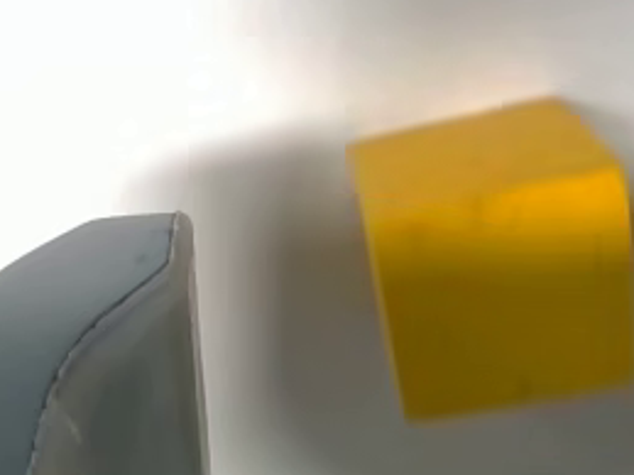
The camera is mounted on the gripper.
The yellow cube measures 4 cm across.
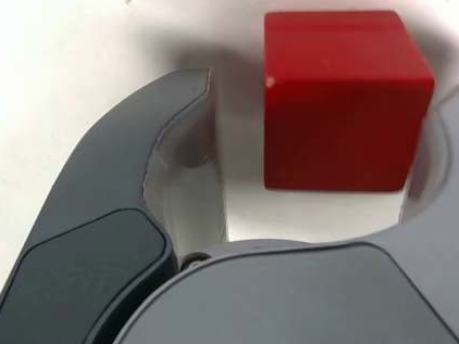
The small solid-red cube measures 4 cm across.
